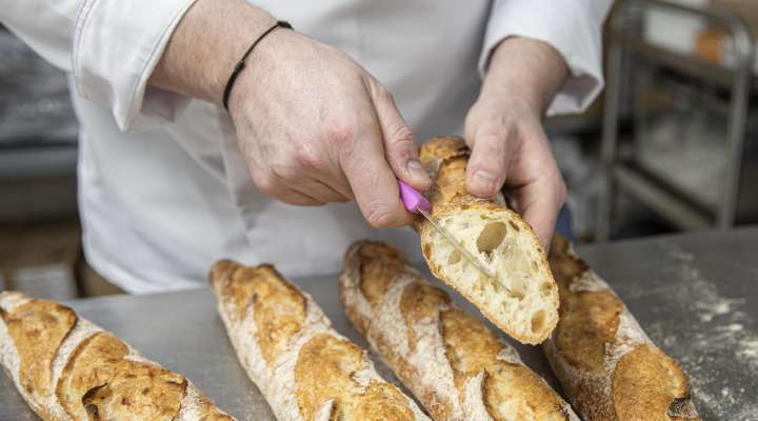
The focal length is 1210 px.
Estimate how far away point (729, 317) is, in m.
0.851
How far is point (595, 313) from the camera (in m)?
0.798
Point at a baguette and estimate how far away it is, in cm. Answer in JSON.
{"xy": [489, 245], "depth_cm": 71.7}
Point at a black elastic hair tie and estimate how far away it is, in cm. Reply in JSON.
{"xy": [244, 58], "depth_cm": 75.4}
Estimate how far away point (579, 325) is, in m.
0.789
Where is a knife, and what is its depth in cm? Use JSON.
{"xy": [424, 208], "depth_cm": 72.7}
